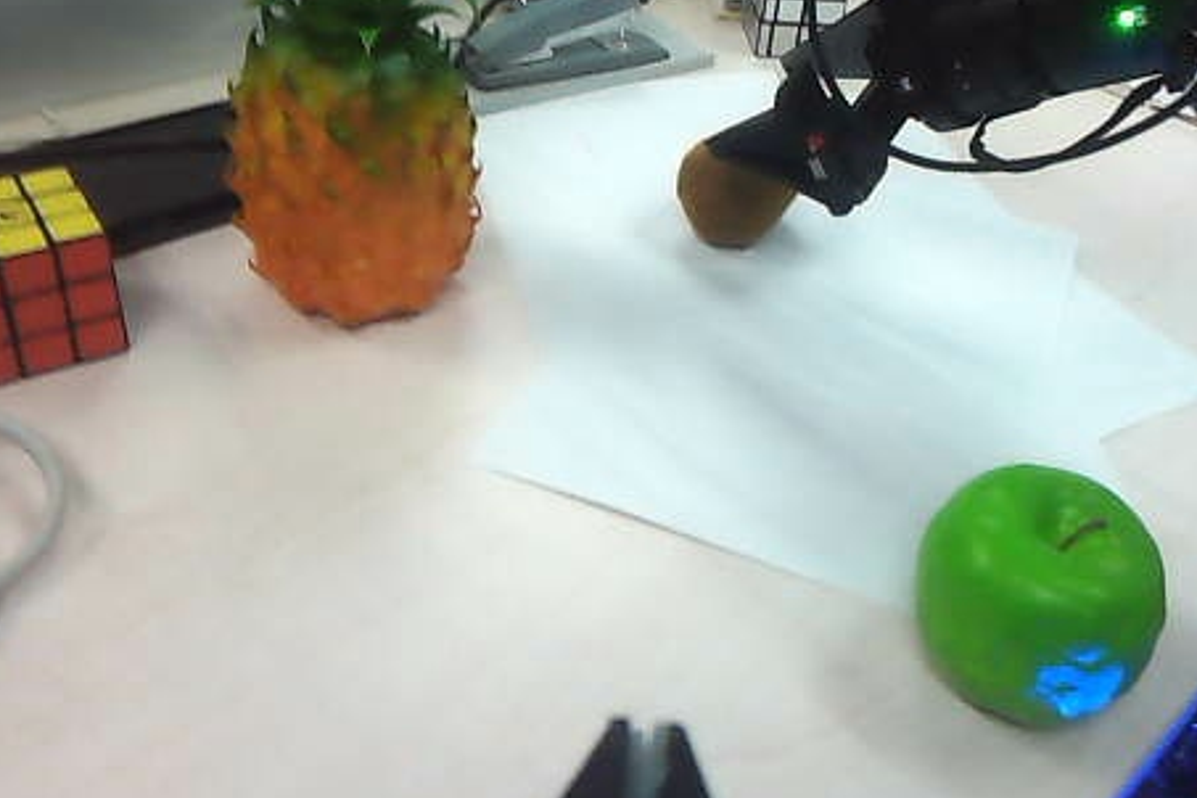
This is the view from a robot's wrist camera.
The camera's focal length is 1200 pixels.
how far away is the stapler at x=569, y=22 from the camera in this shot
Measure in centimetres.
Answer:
73.0 centimetres, roughly.
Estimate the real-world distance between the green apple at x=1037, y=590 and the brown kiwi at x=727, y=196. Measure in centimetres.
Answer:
roughly 27.6 centimetres
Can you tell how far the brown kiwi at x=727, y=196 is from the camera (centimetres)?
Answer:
Looks like 58.4 centimetres.
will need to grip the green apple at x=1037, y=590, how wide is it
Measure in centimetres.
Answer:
Approximately 7.8 centimetres.
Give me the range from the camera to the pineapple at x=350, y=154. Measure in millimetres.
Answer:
Looks like 468 millimetres.
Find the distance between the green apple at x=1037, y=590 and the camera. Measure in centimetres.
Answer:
Estimated at 36.3 centimetres.
